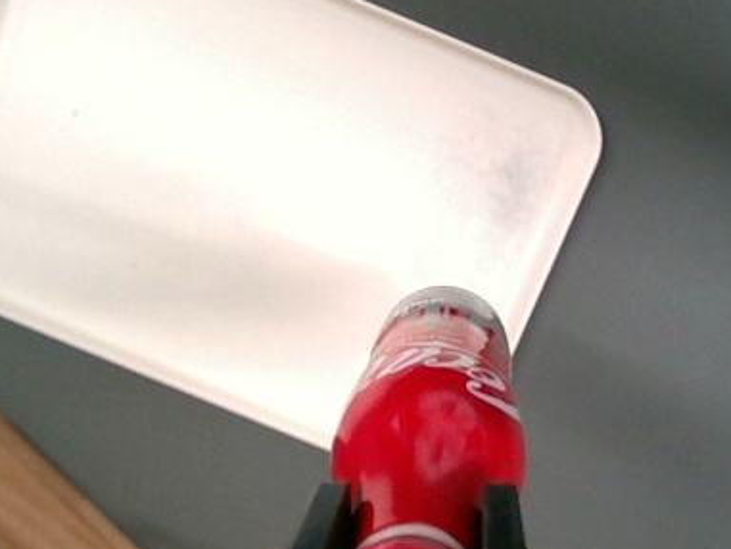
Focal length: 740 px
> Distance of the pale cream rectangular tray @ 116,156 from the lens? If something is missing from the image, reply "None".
approx. 0.479 meters
